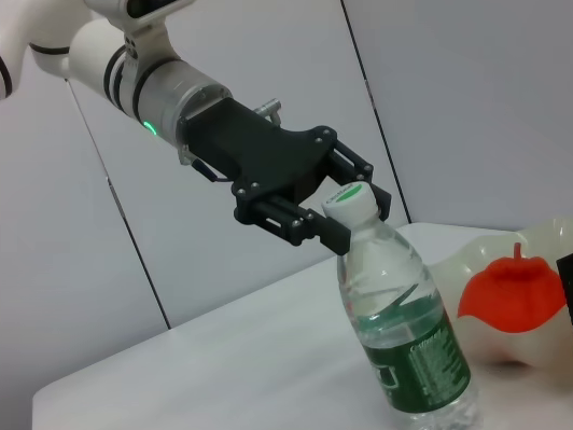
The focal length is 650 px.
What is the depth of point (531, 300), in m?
0.48
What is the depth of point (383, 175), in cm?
100.2
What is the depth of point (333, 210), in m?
0.40
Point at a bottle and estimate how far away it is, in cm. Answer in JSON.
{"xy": [390, 295], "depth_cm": 40.8}
